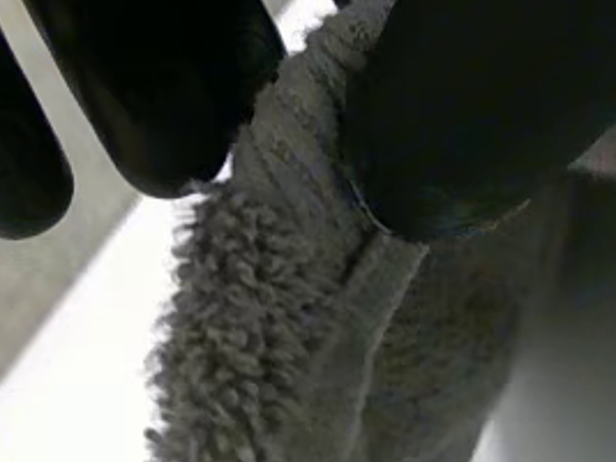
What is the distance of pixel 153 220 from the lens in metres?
0.617

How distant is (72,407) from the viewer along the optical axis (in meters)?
0.514

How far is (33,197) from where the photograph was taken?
126 mm

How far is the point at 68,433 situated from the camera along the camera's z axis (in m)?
0.497

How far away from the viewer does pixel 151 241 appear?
0.595m

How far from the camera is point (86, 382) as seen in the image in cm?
52.5

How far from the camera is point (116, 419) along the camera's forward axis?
1.546ft
